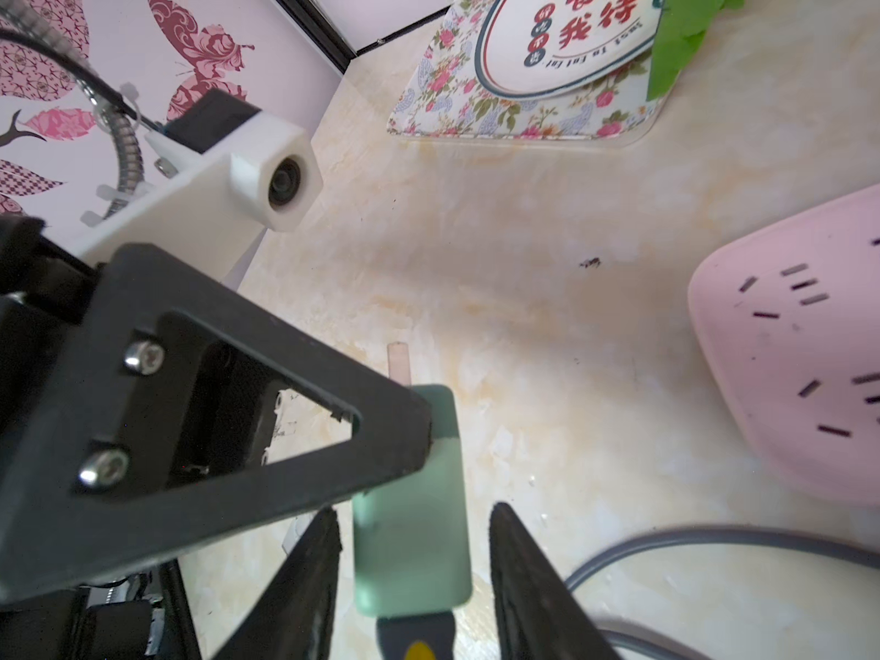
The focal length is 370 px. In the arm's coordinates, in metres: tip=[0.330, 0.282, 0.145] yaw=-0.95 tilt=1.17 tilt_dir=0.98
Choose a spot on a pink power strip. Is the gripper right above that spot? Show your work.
Pink power strip: pixel (824, 301)
Where the gripper would land: (415, 528)
Error right in the picture ~ 0.114 m
Error up in the picture ~ 0.070 m
Picture right, in the arm's axes = (cos(yaw), sin(yaw)) = (cos(-0.95), sin(-0.95)) = (0.582, -0.813)
Picture up, in the arm's axes = (-sin(yaw), cos(yaw)) = (0.813, 0.582)
Move = error right * picture right + error up * picture up = 0.114 * (0.582, -0.813) + 0.070 * (0.813, 0.582) = (0.123, -0.052) m
Target = tip + move = (0.330, 0.282) + (0.123, -0.052) = (0.453, 0.230) m
Distance to move = sqrt(0.123**2 + (-0.052)**2) = 0.134 m
Lined up (within 0.02 m)? 0.134 >= 0.02, so no
